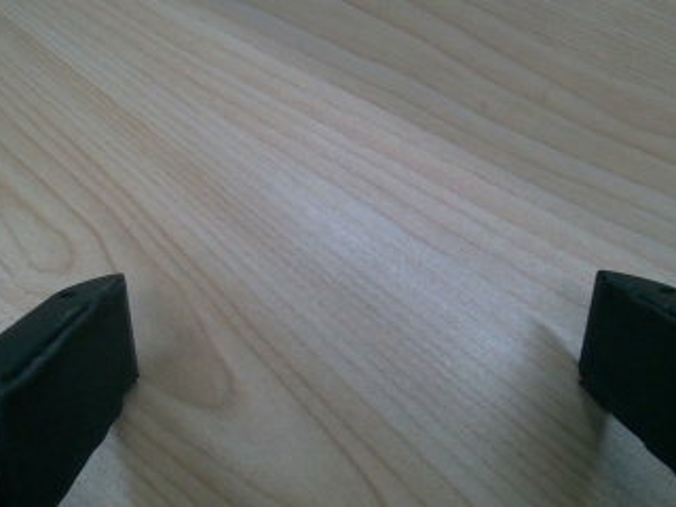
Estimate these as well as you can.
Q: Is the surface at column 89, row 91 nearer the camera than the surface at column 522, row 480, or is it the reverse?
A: the surface at column 522, row 480
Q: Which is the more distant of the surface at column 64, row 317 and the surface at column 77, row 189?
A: the surface at column 77, row 189
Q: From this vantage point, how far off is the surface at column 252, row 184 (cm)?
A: about 12.0 centimetres
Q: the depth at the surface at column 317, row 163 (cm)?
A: about 12.3 centimetres
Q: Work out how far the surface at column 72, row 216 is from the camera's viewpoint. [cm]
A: about 11.3 centimetres
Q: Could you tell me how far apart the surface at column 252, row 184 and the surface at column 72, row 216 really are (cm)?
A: about 4.6 centimetres
